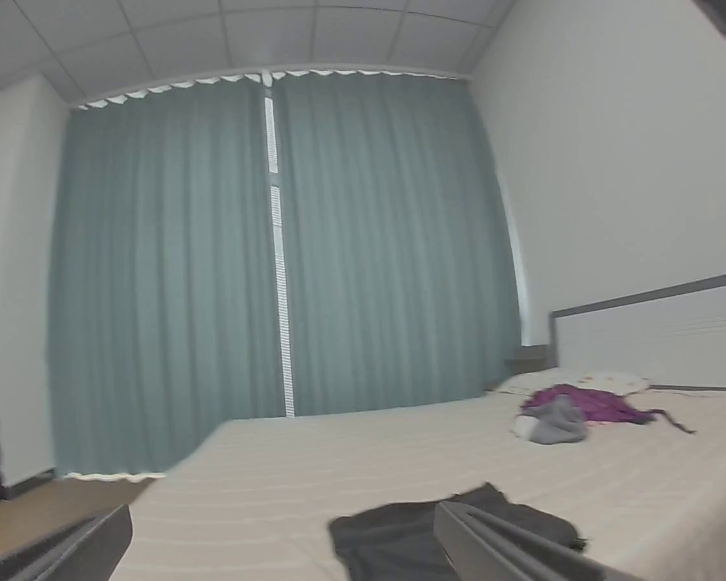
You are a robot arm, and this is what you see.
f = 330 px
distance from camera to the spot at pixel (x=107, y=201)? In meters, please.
Its depth is about 1.870 meters.
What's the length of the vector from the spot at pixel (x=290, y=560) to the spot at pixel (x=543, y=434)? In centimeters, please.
Roughly 78.8 centimeters in a straight line.
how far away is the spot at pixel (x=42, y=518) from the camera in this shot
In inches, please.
33.1 inches, roughly.
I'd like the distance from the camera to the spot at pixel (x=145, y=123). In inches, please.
81.0 inches from the camera.
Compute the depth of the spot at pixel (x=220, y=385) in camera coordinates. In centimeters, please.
180.5 centimeters from the camera.
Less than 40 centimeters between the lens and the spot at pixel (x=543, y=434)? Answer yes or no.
no
